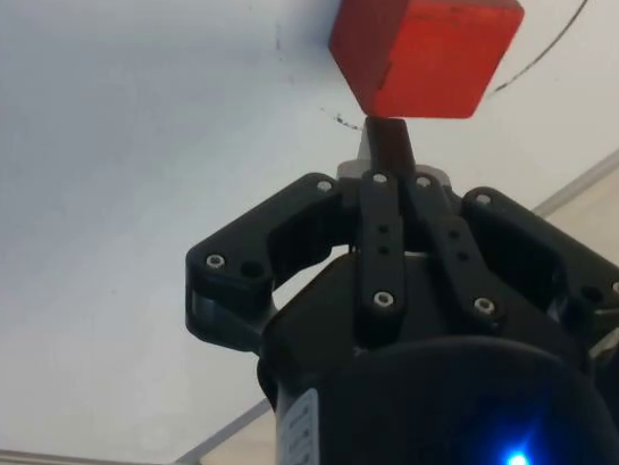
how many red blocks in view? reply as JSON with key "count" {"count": 1}
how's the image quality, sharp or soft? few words a bit soft, low detail
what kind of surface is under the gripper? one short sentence It's a flat white surface with a few dark marks on it.
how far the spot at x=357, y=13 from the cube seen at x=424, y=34 4.0 cm
